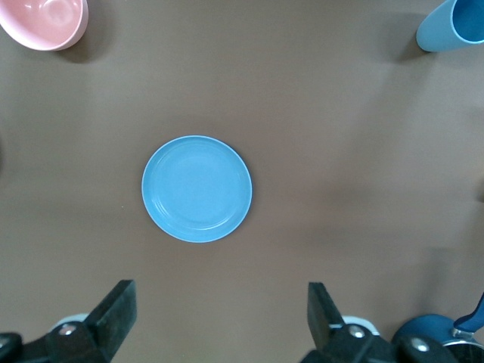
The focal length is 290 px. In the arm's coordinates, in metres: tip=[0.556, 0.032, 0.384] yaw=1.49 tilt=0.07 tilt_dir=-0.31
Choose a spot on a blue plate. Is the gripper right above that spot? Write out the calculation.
Blue plate: at (195, 184)
Spot straight below the gripper: (239, 176)
Gap right in the picture ≈ -0.081 m
Gap up in the picture ≈ -0.016 m
Picture right, in the arm's axes = (cos(yaw), sin(yaw)) = (cos(1.49), sin(1.49)) = (0.081, 0.997)
Picture up, in the arm's axes = (-sin(yaw), cos(yaw)) = (-0.997, 0.081)
Move = gap right × picture right + gap up × picture up = -0.081 × (0.081, 0.997) + (-0.016) × (-0.997, 0.081) = (0.009, -0.082) m
Goal = tip + move = (0.556, 0.032) + (0.009, -0.082) = (0.565, -0.050) m
Distance to move = √(0.009² + (-0.082)²) = 0.082 m
Lined up (within 0.02 m)? 0.082 ≥ 0.02, so no
